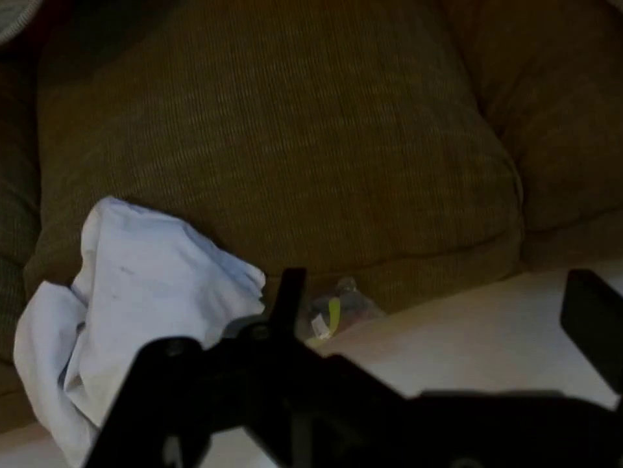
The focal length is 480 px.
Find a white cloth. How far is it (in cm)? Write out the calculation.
Location: (161, 286)
Endpoints: (25, 388), (203, 237)
Apparent span = √((203 − 25)² + (388 − 237)²) = 233 px
Actual span ≈ 21.7 cm
Depth = focal length × actual span / apparent span = 480 × 21.7 / 233 = 44.7 cm
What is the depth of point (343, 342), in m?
0.645
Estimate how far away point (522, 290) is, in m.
0.653
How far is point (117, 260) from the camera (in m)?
0.411
